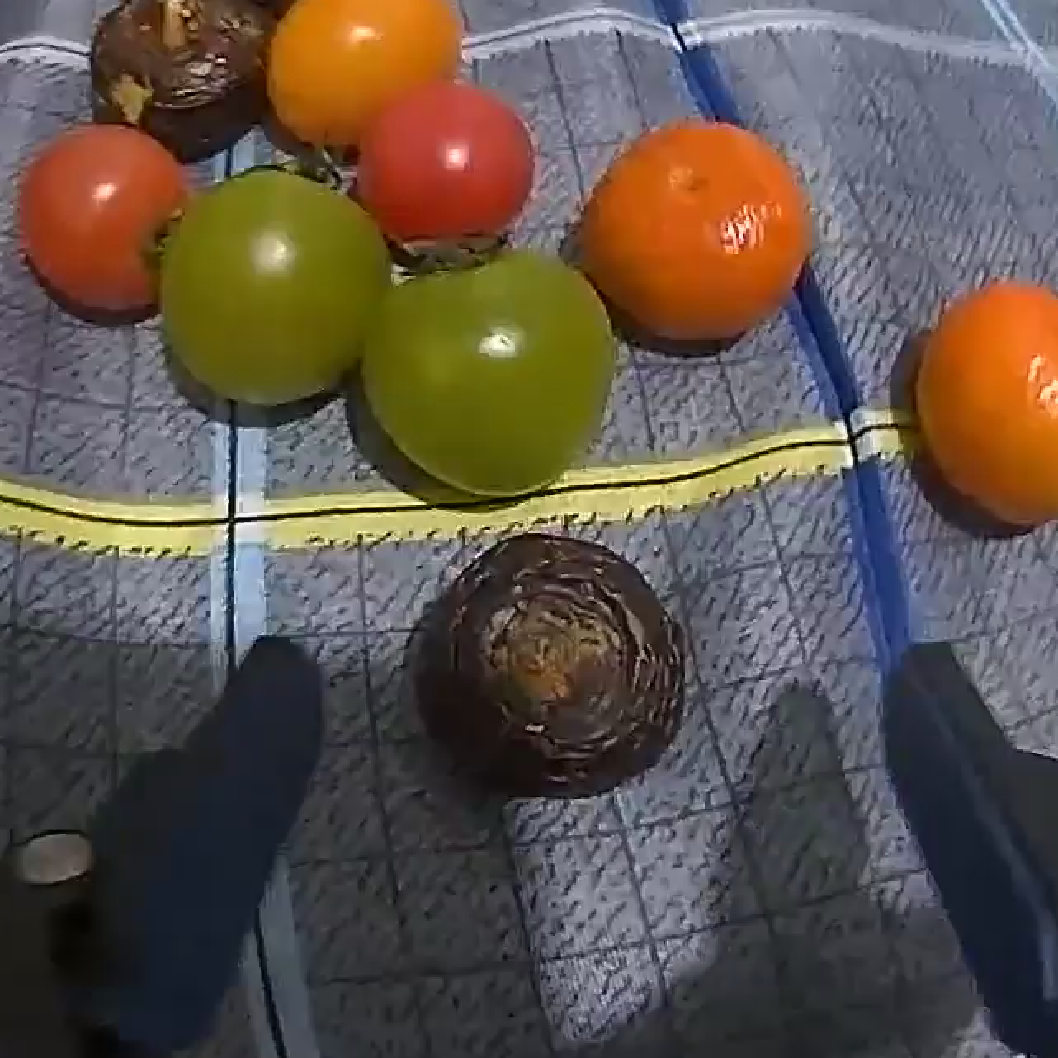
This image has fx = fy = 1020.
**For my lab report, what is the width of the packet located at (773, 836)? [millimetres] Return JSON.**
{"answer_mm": null}

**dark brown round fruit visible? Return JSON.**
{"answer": true}

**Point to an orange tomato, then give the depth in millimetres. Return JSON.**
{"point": [365, 51], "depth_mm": 174}

